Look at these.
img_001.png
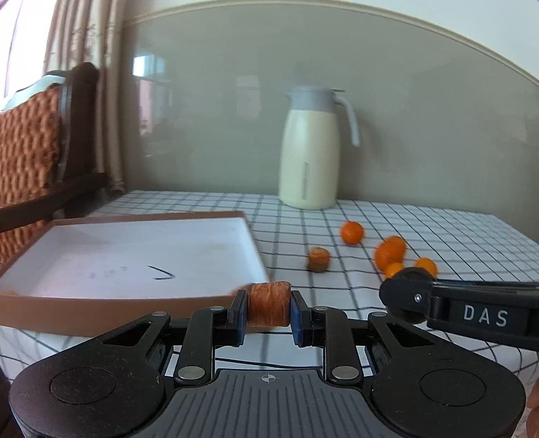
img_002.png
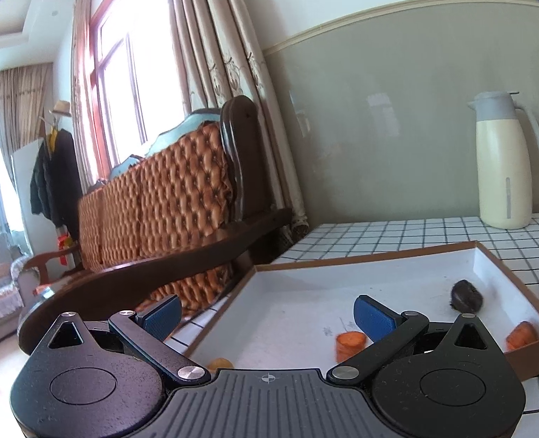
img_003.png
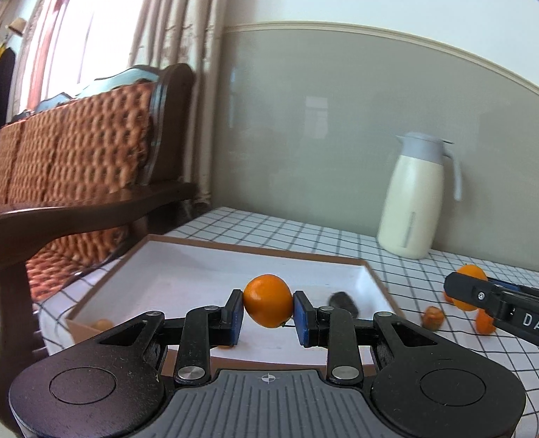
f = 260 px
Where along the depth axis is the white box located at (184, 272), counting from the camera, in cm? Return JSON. {"answer_cm": 35.8}
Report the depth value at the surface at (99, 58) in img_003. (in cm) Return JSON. {"answer_cm": 90.4}
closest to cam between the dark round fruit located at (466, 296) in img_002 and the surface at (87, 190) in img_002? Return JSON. {"answer": "dark round fruit located at (466, 296) in img_002"}
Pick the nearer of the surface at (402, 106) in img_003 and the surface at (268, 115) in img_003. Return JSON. {"answer": "surface at (402, 106) in img_003"}
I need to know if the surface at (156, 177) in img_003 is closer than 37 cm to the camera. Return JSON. {"answer": false}
